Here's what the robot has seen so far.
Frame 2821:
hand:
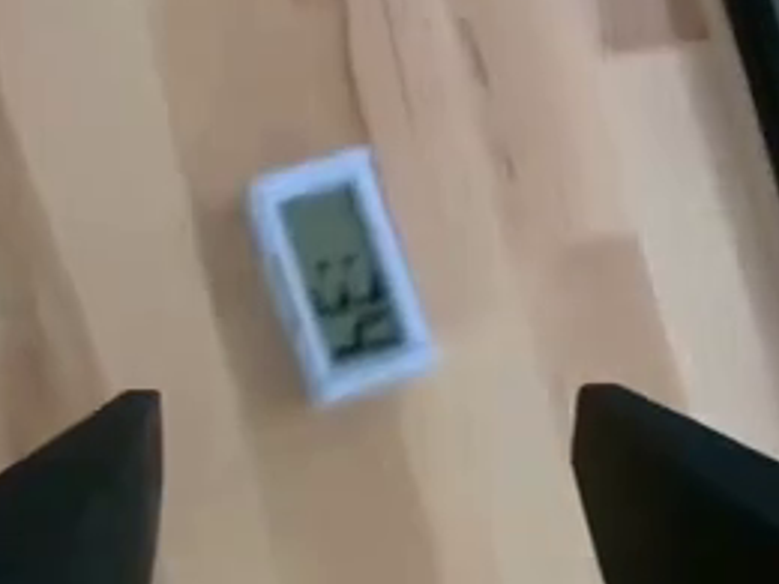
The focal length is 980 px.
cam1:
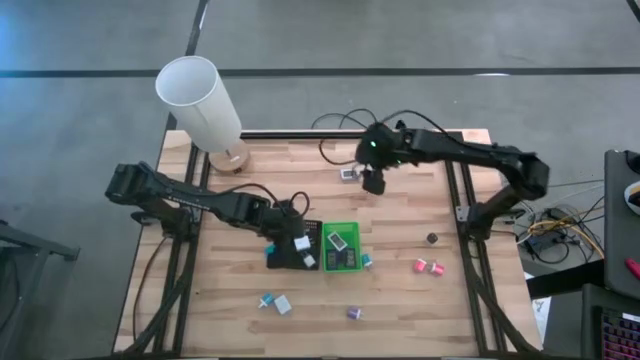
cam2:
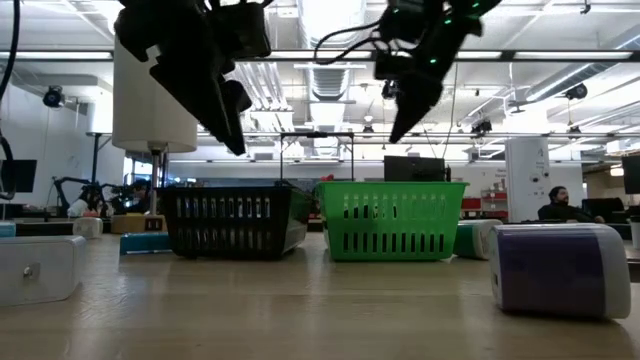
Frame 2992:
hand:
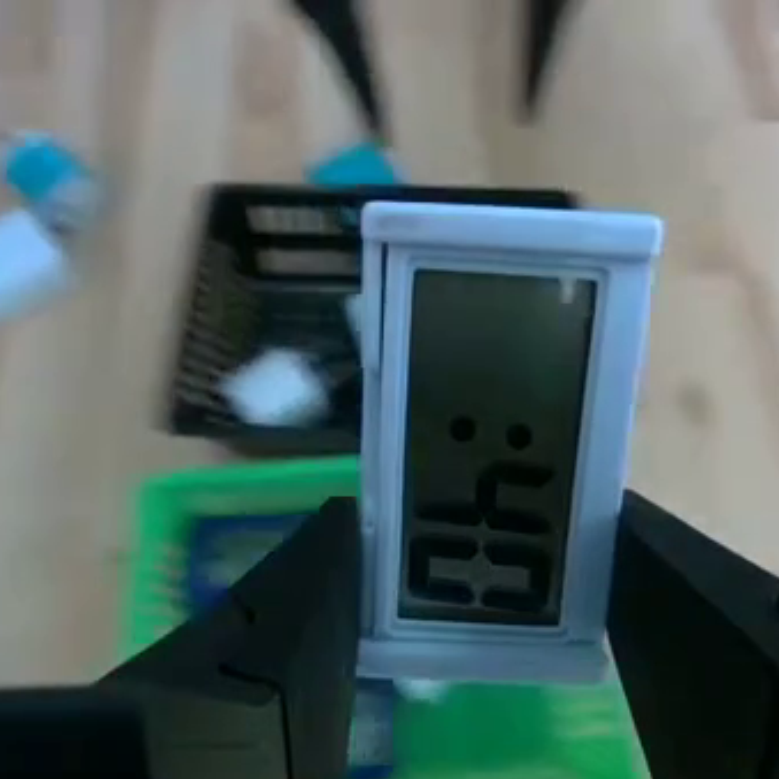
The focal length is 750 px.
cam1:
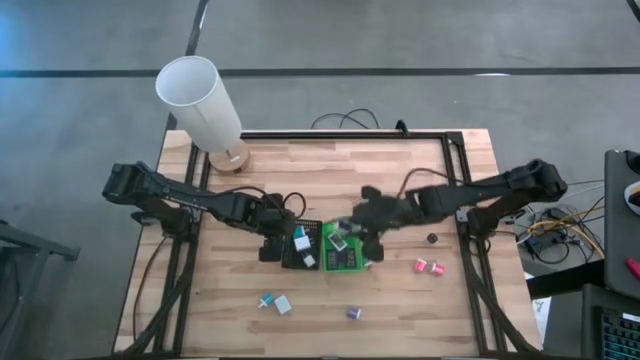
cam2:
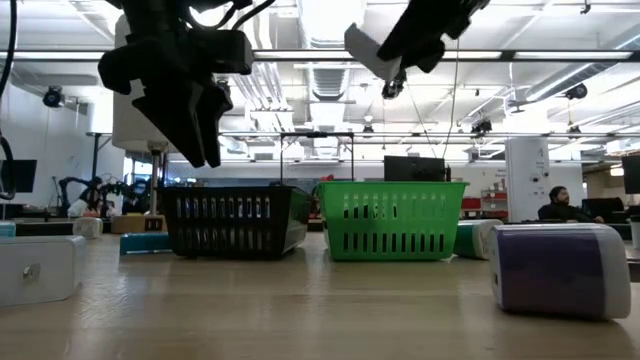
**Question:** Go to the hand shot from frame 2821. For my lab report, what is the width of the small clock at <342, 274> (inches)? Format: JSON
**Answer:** {"answer_in": 1.4}

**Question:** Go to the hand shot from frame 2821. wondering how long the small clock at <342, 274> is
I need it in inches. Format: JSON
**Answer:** {"answer_in": 2.5}

